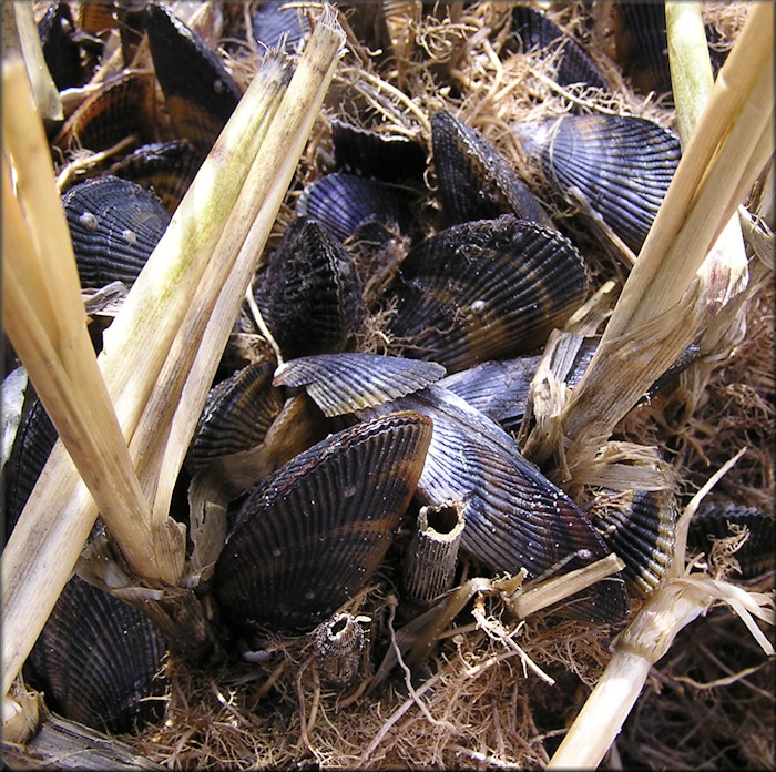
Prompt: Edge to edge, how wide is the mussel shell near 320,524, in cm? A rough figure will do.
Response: ~3 cm

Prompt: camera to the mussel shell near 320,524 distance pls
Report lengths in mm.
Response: ~281 mm

